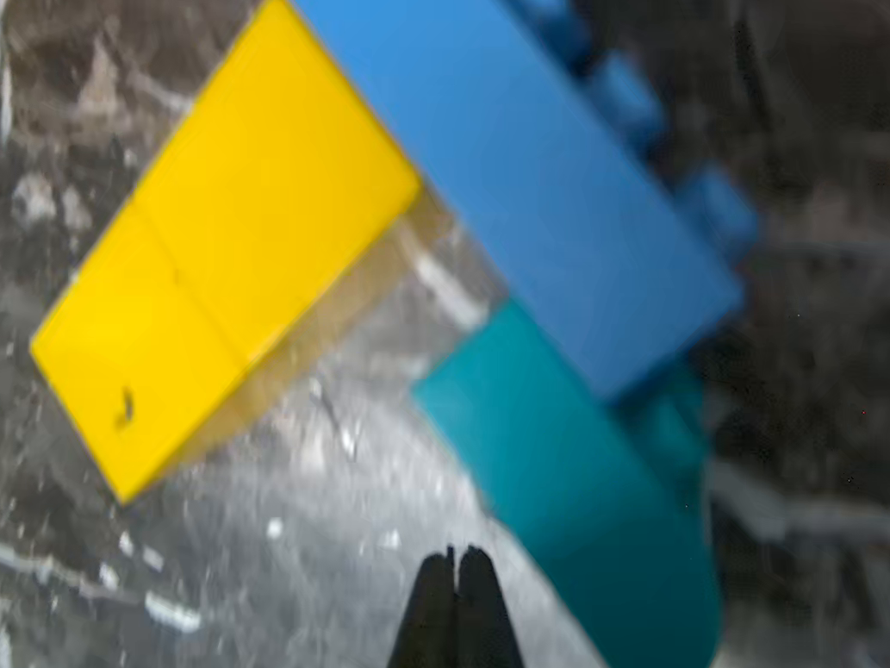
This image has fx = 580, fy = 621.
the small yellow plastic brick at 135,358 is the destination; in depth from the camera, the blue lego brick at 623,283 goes farther
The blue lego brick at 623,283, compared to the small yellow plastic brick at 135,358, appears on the right side in the image.
